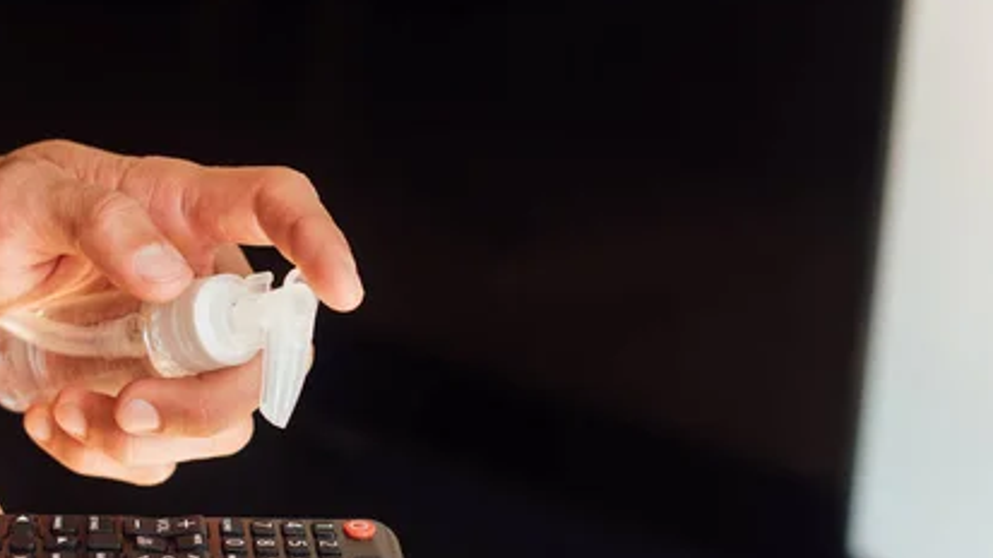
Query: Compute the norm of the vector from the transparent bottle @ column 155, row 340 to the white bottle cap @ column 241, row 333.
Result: 0.036 m
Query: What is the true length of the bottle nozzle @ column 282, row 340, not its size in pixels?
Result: 0.045 m
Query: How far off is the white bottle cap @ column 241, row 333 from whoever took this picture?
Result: 0.760 m
